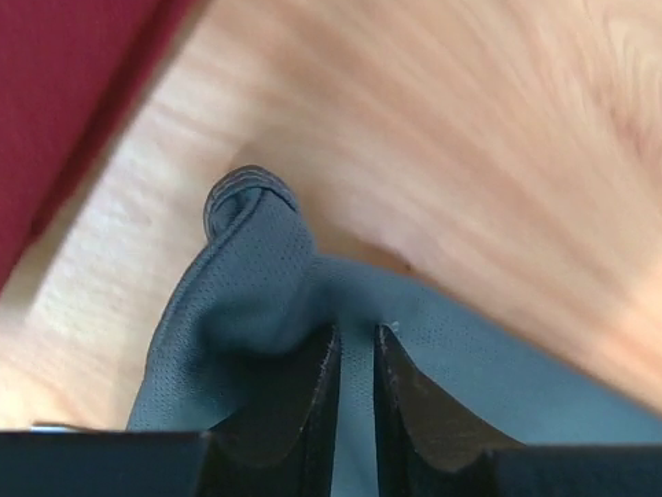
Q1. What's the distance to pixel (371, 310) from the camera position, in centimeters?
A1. 14.7 cm.

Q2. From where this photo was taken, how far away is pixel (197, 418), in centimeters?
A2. 14.0 cm.

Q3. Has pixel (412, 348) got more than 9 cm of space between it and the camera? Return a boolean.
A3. True

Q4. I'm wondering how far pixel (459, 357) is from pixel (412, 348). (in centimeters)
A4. 1.5 cm.

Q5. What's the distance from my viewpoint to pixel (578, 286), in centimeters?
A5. 16.0 cm.

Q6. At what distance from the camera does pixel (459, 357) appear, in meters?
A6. 0.157 m.

